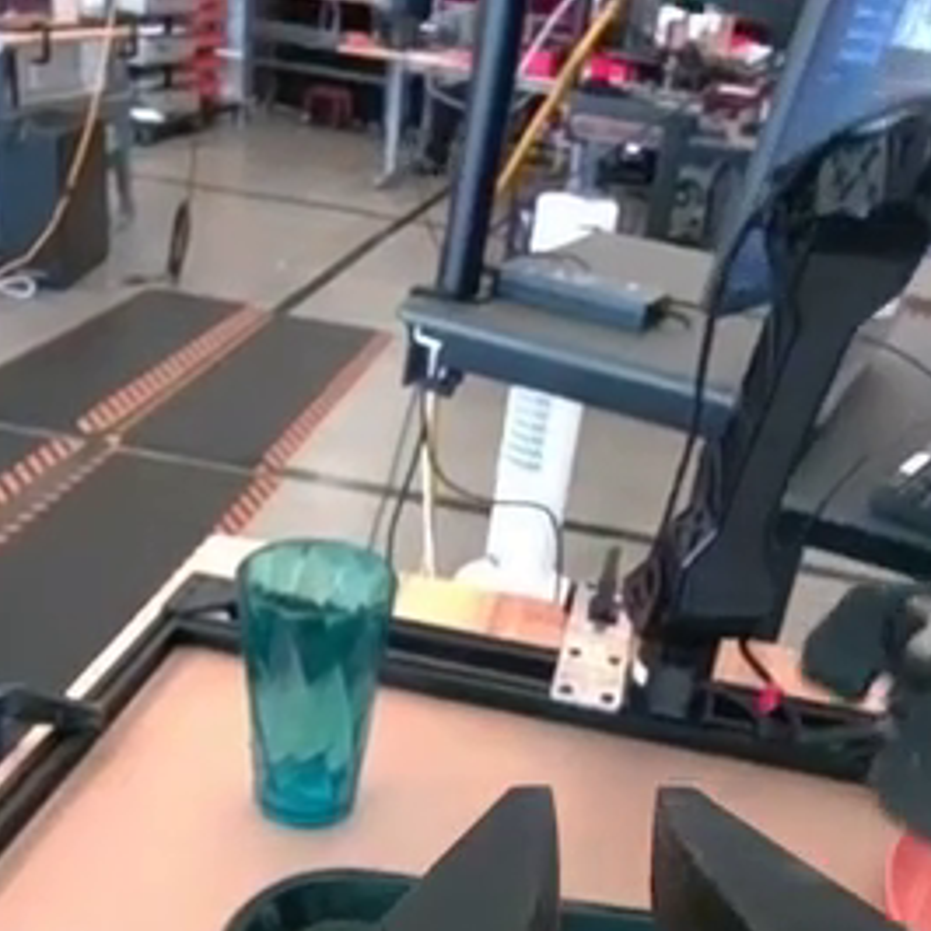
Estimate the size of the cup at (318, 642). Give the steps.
Real size ≈ 19.0 cm
Edge pixels: (318, 540), (318, 824)
Size in pixels = 824 − 540 = 284 px
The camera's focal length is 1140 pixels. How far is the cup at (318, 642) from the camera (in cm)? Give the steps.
Distance from the camera = focal length × real size ÷ size in pixels = 1140 × 19.0 ÷ 284 = 76.3 cm
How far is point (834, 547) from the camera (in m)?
1.277
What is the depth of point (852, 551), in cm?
127.7
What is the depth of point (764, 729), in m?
0.910
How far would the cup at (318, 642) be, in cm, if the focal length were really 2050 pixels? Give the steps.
Distance from the camera = focal length × real size ÷ size in pixels = 2050 × 19.0 ÷ 284 = 137.1 cm
